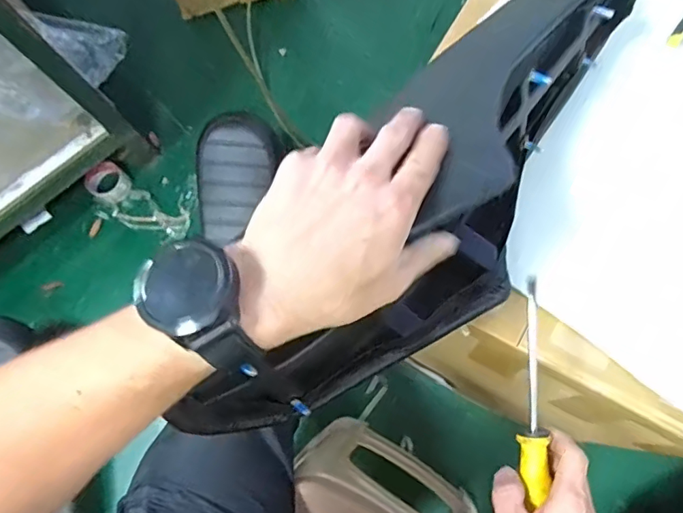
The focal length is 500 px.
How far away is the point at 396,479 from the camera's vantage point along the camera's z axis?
92.8 cm

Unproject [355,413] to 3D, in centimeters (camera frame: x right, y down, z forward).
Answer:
(3.7, 34.5, 105.5)

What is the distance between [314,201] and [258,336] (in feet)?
0.255

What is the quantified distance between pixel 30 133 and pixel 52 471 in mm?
1077

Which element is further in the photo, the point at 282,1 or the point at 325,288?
the point at 282,1

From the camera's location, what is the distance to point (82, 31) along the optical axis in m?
1.251

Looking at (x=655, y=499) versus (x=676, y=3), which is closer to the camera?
(x=676, y=3)

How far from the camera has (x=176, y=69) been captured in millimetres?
1416

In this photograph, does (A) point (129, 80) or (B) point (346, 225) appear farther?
(A) point (129, 80)

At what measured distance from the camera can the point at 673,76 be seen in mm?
508

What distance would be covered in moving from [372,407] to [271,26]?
997mm

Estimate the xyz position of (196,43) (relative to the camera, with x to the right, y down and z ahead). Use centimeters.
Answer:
(-35.7, -53.8, 142.3)

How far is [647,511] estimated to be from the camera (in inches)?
35.20

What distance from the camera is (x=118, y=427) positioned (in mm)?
255

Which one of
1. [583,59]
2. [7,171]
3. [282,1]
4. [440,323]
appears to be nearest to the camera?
[440,323]

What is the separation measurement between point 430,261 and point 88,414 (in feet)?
0.652

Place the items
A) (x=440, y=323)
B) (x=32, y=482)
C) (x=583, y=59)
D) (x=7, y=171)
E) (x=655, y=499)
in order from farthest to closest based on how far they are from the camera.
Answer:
(x=7, y=171), (x=655, y=499), (x=583, y=59), (x=440, y=323), (x=32, y=482)

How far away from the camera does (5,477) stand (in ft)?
0.786

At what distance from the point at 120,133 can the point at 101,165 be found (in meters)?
0.150

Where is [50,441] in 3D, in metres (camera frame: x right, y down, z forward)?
(-0.130, 0.087, 0.242)

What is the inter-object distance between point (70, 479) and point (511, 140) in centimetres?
41.4

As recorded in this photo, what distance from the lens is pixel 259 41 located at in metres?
1.381

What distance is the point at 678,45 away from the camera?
20.24 inches
